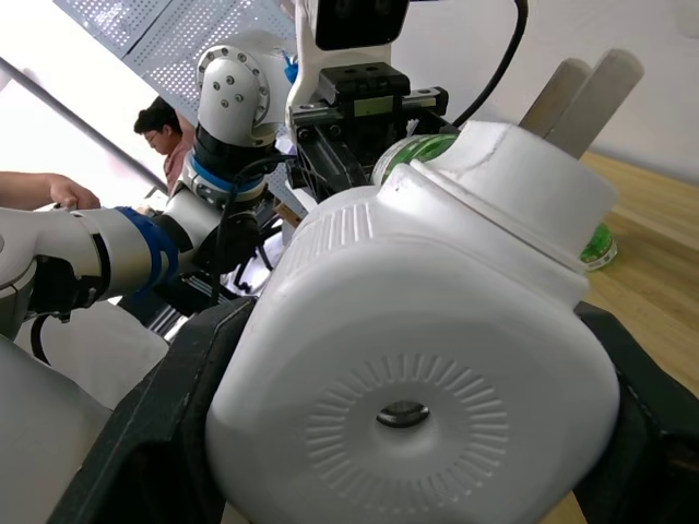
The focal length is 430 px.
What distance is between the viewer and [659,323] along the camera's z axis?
1.113ft

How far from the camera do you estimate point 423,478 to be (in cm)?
6.7

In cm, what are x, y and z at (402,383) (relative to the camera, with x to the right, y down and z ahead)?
(0.8, 1.8, 6.3)

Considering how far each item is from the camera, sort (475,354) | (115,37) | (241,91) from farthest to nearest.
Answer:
(115,37), (241,91), (475,354)

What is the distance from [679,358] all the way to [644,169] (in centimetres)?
22.8

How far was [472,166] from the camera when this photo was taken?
6.4 centimetres

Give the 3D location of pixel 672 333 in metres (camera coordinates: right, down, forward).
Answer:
(0.250, 0.057, 0.328)

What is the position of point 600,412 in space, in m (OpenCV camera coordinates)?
(0.037, 0.022, 0.062)

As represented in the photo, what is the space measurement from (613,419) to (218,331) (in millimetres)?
65

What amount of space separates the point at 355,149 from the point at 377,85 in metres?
0.03

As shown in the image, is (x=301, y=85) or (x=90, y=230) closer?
(x=301, y=85)

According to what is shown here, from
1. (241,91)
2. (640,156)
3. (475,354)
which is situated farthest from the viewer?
(640,156)

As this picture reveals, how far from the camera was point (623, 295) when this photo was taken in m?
0.38

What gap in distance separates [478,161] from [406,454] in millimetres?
47

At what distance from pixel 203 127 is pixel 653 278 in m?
0.39

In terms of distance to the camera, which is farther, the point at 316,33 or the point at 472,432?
the point at 316,33

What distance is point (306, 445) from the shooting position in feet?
0.21

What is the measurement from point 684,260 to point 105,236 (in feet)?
1.51

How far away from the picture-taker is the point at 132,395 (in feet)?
0.21

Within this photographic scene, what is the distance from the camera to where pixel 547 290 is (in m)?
0.06

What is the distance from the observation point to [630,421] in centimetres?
6.2

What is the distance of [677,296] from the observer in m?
0.34

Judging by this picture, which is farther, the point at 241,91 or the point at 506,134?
the point at 241,91
